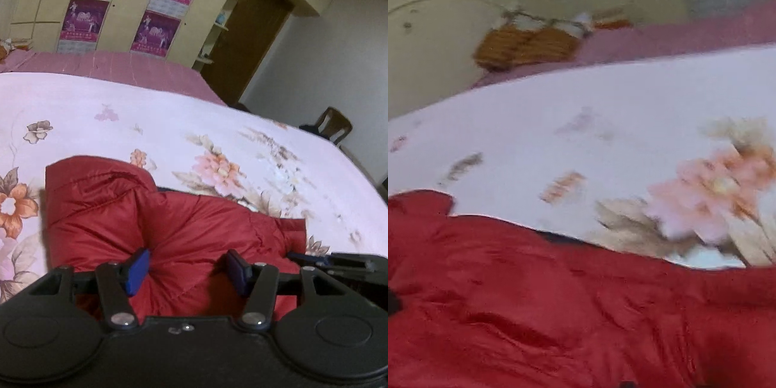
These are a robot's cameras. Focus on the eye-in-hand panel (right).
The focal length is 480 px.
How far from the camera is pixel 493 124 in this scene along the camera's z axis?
17.89 inches

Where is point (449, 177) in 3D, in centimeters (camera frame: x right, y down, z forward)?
(-11.0, -1.6, 39.2)

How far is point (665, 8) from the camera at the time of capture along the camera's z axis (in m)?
2.33

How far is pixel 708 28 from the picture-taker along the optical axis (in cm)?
160.9

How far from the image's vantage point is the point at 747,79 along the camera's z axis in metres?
0.35

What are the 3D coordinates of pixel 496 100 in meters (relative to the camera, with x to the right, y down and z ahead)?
(-0.094, -0.102, 0.510)

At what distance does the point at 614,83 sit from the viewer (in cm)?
41.5

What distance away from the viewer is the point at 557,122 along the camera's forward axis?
1.317 ft

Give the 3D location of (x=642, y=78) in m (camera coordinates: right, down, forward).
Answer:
(0.049, -0.100, 0.404)

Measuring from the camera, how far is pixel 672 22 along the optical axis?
2.37 m

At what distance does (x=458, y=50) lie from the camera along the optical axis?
1653mm

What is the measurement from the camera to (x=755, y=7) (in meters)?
1.61
